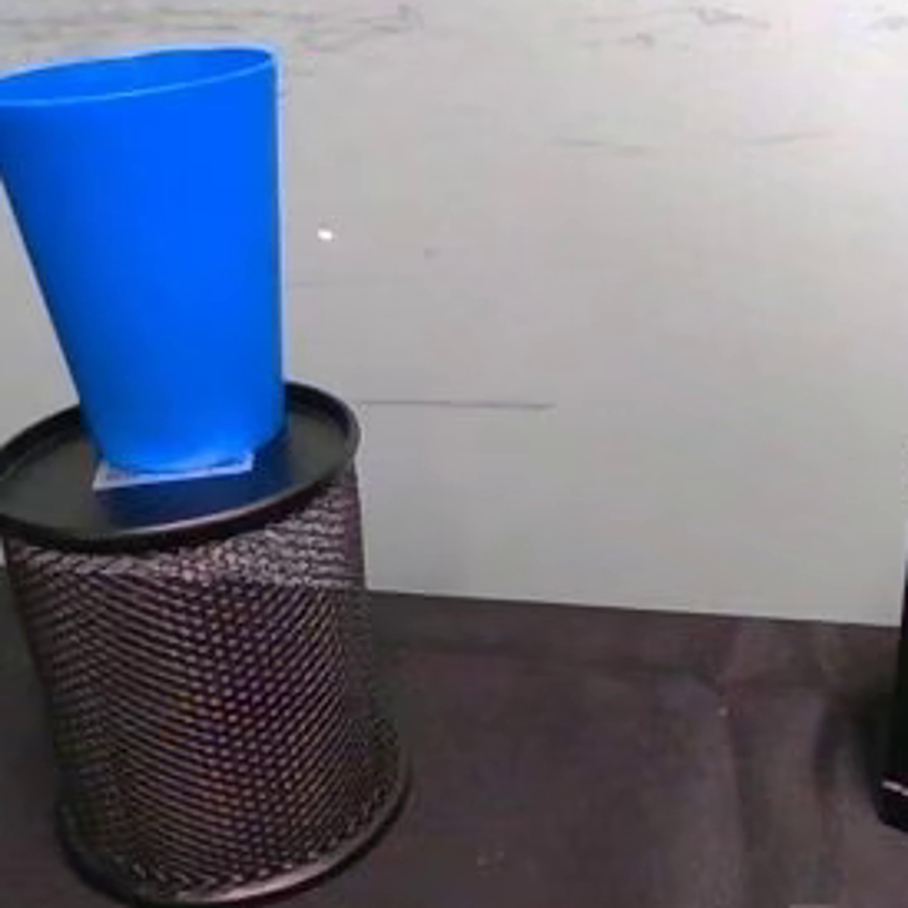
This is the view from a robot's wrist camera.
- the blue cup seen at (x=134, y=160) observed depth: 24.8 cm
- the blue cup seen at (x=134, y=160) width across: 5.0 cm
